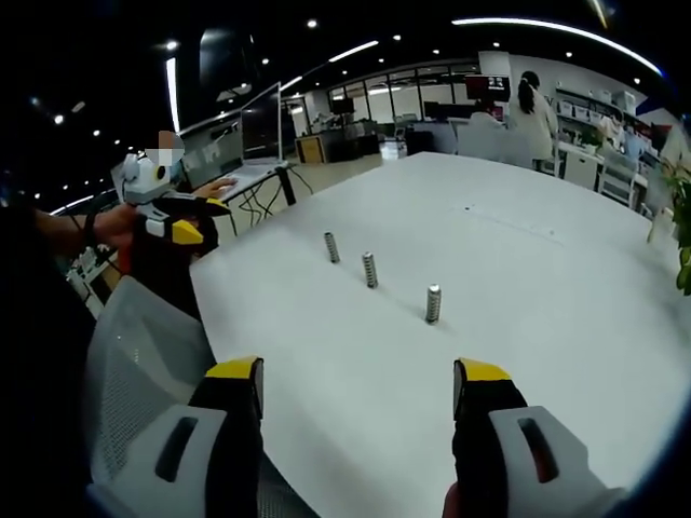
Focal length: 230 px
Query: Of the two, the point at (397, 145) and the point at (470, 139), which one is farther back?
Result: point at (397, 145)
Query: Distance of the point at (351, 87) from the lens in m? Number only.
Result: 4.90
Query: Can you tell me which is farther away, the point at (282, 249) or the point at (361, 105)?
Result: point at (361, 105)
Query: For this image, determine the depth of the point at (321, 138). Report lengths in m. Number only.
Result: 4.44
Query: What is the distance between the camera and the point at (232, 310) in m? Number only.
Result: 0.35
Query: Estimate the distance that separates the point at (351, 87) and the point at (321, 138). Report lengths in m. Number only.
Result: 2.21
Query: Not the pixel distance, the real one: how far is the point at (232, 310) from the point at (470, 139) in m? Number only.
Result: 1.33
